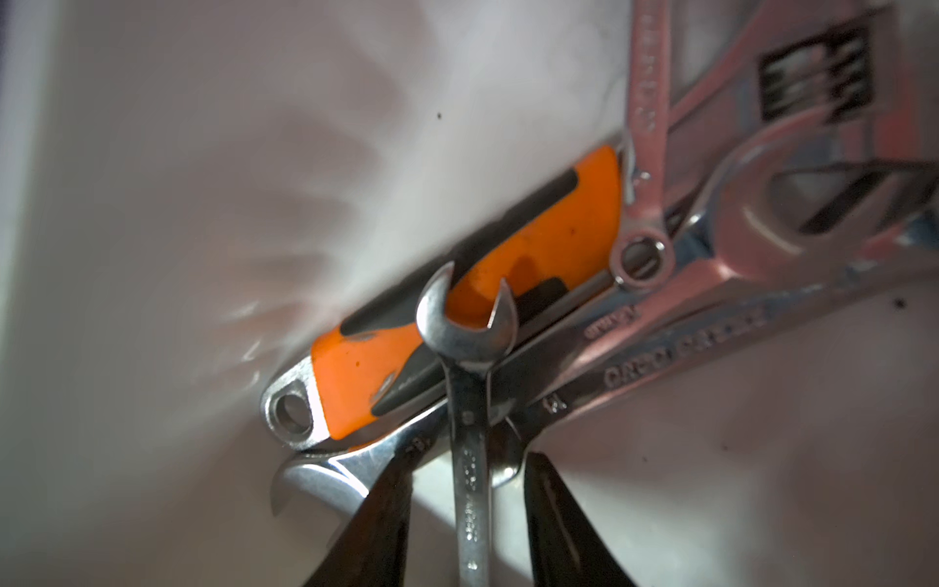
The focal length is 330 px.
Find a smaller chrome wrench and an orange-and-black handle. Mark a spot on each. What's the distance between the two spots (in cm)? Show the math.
Smaller chrome wrench: at (467, 349), depth ≈ 8.1 cm
Orange-and-black handle: at (546, 245), depth ≈ 7.9 cm
Gap in the image plane ≈ 3.0 cm
Depth gap = 8.1 - 7.9 = 0.2 cm
Distance = √(gap in the image plane² + depth gap²) = √(3.0² + 0.2²) = 3.0 cm
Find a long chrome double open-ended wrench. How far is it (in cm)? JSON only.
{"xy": [800, 111], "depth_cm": 6.7}
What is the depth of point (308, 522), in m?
0.12
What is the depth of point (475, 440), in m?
0.09
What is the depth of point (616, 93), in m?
0.08
